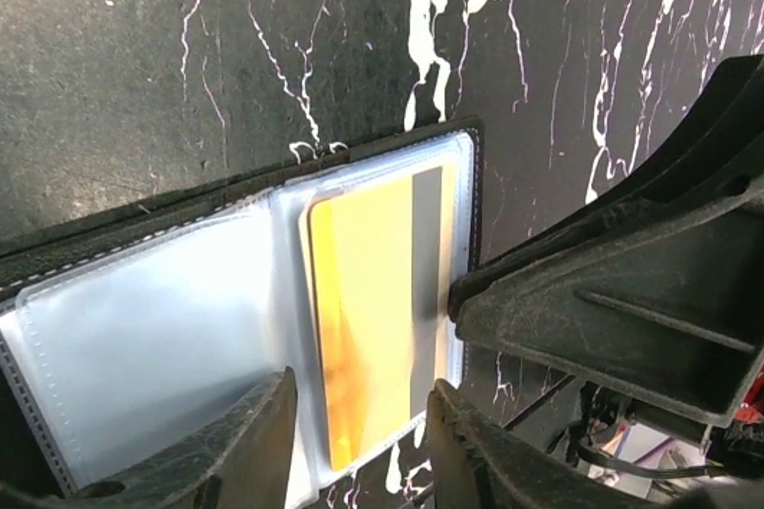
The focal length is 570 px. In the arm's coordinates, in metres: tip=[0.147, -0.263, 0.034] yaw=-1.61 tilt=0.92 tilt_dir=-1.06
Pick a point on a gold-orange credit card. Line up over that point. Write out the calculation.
Gold-orange credit card: at (369, 302)
Going straight down, the gripper lands at: (322, 374)
Error right in the picture ≈ 0.017 m
Error up in the picture ≈ 0.017 m
Picture right, in the arm's axes = (cos(yaw), sin(yaw)) = (cos(-1.61), sin(-1.61)) = (-0.039, -0.999)
Picture up, in the arm's axes = (-sin(yaw), cos(yaw)) = (0.999, -0.039)
Move = error right × picture right + error up × picture up = 0.017 × (-0.039, -0.999) + 0.017 × (0.999, -0.039) = (0.016, -0.018) m
Goal = tip + move = (0.147, -0.263) + (0.016, -0.018) = (0.163, -0.281) m
Distance to move = √(0.016² + (-0.018)²) = 0.024 m
Lined up before the move (within 0.02 m)? 0.024 ≥ 0.02, so no
